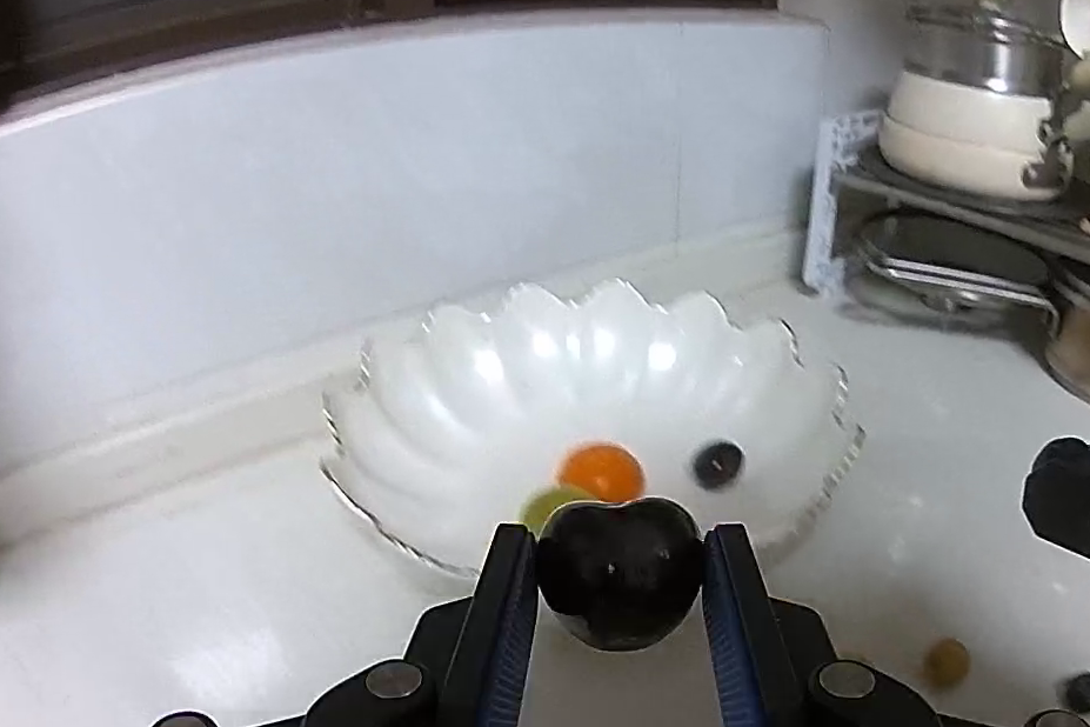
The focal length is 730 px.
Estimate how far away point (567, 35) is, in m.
0.468
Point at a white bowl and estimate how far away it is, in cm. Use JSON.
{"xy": [460, 418], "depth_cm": 44.8}
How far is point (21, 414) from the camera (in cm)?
33.4
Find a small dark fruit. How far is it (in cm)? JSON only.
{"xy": [623, 572], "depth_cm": 10.8}
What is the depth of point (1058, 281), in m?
0.493
